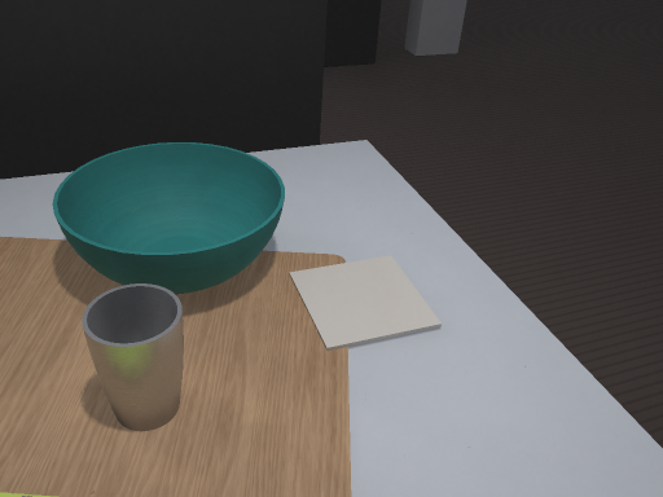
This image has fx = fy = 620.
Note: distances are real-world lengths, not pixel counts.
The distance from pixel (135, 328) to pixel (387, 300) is 7.5 in.
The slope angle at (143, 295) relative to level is 89°.
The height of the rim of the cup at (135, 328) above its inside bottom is 2.7 in.
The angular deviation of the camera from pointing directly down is 55°.
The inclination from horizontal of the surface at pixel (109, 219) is 51°.
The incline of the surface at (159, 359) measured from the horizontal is 87°.
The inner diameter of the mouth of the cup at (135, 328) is 1.9 in.
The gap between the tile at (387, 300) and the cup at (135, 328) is 4.0 in.
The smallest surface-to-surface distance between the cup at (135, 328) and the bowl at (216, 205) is 1.5 in.
